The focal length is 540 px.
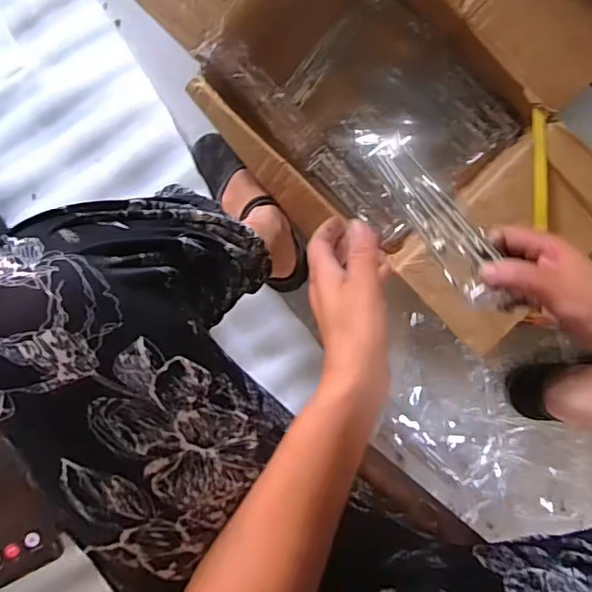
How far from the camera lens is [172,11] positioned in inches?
23.57

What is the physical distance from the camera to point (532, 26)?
0.584 m

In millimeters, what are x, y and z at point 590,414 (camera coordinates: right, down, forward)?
(365, 140, 690)

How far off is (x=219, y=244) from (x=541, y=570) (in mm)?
381

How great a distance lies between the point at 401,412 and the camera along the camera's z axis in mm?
801

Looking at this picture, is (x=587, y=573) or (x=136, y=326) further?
(x=587, y=573)

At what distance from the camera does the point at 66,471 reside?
13.27 inches

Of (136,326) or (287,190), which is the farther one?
(287,190)

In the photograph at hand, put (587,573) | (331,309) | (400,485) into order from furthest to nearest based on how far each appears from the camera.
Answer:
1. (400,485)
2. (587,573)
3. (331,309)

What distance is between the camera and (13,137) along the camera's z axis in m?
0.773

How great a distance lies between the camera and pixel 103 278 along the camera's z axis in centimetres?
33.3

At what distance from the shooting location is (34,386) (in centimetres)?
31.2

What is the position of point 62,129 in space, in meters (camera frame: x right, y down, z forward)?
(-0.351, -0.255, 0.783)

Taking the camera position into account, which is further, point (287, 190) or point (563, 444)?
point (563, 444)

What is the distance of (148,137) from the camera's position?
0.763 m

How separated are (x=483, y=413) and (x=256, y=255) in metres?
0.431

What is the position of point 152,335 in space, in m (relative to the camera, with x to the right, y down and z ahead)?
(-0.090, 0.021, 0.349)

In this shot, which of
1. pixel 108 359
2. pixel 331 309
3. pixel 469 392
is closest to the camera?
pixel 108 359

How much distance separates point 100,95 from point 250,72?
271 mm

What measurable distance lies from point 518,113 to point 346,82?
246 mm

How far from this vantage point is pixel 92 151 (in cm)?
80.0

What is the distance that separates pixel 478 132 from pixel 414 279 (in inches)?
9.88

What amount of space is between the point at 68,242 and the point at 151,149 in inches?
18.23
